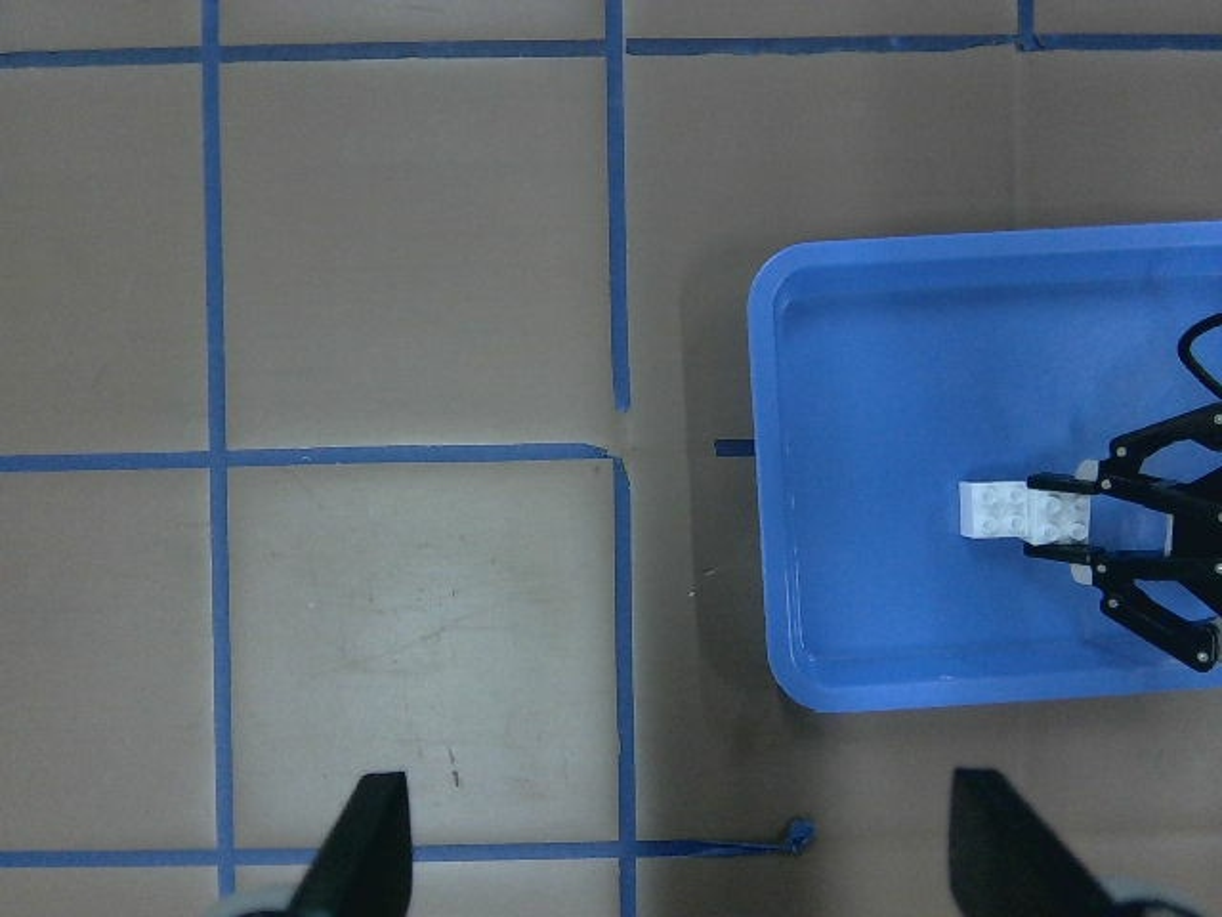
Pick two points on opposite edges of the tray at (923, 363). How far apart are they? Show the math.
True span ≈ 26.4 cm
Edge pixels: (982, 233), (1008, 700)
Span in the image = √((1008 − 982)² + (700 − 233)²) = 468 px
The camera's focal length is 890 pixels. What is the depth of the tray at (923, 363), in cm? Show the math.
Depth = focal length × true span ÷ span in the image = 890 × 26.4 ÷ 468 = 50.2 cm
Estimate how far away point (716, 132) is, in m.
0.531
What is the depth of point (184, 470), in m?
0.528
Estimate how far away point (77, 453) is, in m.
0.527
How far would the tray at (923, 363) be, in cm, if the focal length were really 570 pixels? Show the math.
Depth = focal length × true span ÷ span in the image = 570 × 26.4 ÷ 468 = 32.2 cm
